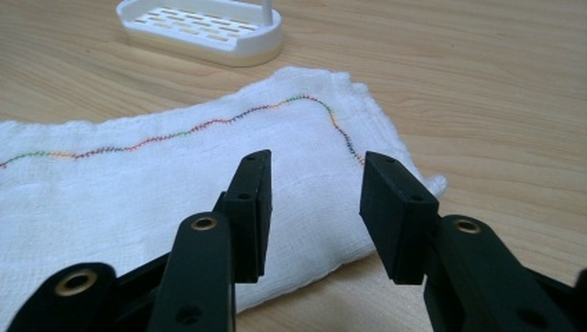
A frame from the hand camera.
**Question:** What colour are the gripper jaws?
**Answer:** Black

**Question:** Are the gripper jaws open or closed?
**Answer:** The gripper jaws are open, with a gap between them.

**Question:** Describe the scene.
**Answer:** A white cloth with a line of multicoloured stitching lies on a light wood-grain surface. Behind it is a white plastic holder with a slotted base. The two black jaws of a gripper reach in from the bottom of the view.

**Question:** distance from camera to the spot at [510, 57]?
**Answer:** Looks like 251 mm.

